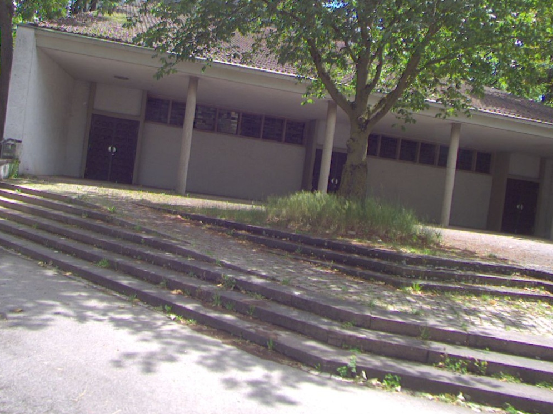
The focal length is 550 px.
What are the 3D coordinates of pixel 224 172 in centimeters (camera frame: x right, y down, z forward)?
(-218, -135, 2245)

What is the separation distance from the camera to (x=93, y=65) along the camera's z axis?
54.6 ft

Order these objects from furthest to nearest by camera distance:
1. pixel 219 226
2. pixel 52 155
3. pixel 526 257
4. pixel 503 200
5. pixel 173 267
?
pixel 503 200
pixel 52 155
pixel 526 257
pixel 219 226
pixel 173 267

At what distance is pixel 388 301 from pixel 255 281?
1.47 m

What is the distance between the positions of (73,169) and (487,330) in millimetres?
17870

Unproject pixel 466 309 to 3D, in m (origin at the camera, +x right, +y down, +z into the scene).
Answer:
(2.06, 1.08, 6.23)

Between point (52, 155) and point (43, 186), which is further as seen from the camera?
point (52, 155)

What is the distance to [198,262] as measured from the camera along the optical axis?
22.9 feet

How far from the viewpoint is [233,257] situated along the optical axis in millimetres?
7359

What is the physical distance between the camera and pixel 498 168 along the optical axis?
85.6 ft

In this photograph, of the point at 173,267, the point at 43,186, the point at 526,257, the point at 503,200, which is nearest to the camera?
the point at 173,267

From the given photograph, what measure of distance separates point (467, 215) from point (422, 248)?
58.8ft

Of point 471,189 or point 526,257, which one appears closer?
point 526,257

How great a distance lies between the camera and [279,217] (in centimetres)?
1067

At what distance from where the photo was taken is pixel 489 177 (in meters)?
26.3

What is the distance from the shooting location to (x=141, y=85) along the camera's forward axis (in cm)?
1931

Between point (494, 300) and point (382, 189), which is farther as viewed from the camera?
point (382, 189)

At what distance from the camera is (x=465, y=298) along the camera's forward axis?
7.07m

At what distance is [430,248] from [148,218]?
4.92m

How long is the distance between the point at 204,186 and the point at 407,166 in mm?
9221

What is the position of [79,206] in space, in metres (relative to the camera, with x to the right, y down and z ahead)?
(-3.85, -0.02, 10.41)

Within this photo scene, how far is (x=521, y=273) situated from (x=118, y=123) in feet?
52.0

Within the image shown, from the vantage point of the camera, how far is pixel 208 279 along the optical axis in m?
6.42
